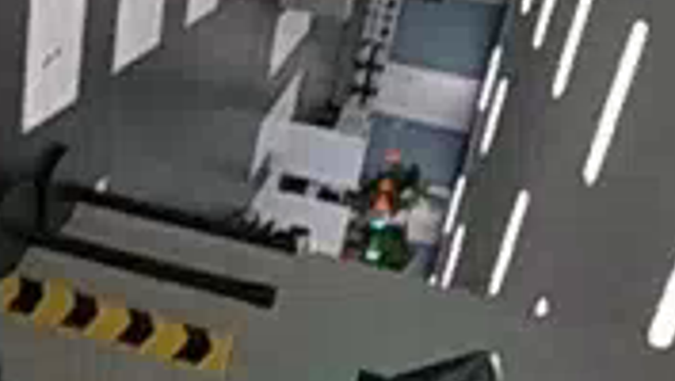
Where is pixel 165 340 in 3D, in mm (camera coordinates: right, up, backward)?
(-533, -464, -2533)

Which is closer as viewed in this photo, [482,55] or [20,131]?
[20,131]

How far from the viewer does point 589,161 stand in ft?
21.94

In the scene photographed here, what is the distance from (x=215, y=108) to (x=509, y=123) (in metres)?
6.83

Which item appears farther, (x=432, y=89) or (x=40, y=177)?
(x=432, y=89)

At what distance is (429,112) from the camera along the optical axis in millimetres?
15475

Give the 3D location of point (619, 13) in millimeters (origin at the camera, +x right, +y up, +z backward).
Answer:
(2295, 1472, -7044)

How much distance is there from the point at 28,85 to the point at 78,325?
30.39 inches

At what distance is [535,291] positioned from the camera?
7.52 m

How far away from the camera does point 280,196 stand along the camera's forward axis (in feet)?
25.91

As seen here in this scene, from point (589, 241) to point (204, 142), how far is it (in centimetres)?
293.2

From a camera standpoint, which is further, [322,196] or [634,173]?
[322,196]

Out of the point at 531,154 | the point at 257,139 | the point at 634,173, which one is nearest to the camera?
the point at 634,173

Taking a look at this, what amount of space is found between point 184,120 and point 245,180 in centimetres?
262.6

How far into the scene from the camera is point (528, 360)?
2.89 meters

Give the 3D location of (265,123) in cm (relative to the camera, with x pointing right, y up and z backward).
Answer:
(-66.6, 60.5, -740.2)

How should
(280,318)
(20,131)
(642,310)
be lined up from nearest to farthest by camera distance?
1. (20,131)
2. (280,318)
3. (642,310)

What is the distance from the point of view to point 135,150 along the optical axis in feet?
12.21

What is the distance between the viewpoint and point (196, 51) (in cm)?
436.2

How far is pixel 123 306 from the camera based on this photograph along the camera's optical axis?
256.5cm

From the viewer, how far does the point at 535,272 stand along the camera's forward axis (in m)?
7.72

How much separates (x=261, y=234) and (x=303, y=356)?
0.44 metres

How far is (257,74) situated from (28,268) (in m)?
3.89
